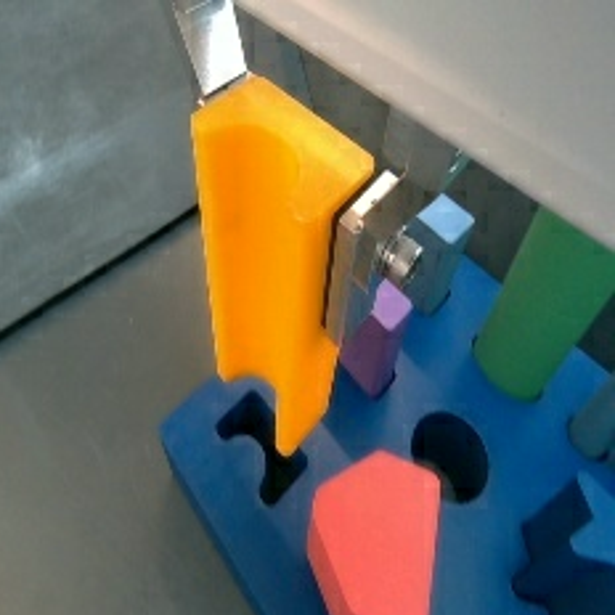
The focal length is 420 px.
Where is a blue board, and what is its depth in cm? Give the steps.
Position in the image: (531, 457)
Endpoints: (240, 581), (566, 426)
Span in pixels = √((566 − 240)² + (581 − 426)²) = 361 px
Physical span ≈ 19.9 cm
Depth = focal length × physical span / span in pixels = 420 × 19.9 / 361 = 23.2 cm
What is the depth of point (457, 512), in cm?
21.9
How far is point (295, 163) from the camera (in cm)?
11.4
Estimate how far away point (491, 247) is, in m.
0.33
